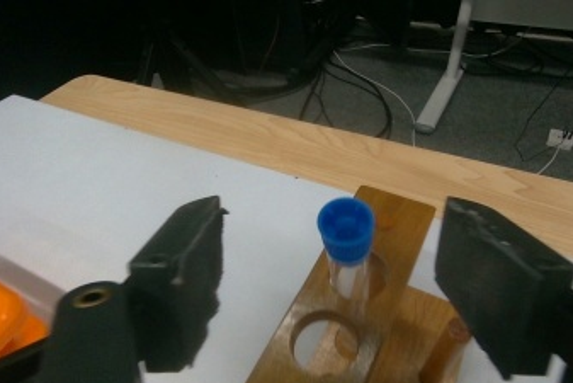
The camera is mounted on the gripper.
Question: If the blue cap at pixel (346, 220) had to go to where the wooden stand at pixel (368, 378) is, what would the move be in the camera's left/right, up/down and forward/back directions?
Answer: right 8 mm / down 51 mm / forward 8 mm

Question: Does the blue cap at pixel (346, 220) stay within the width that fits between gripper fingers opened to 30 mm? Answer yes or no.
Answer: yes

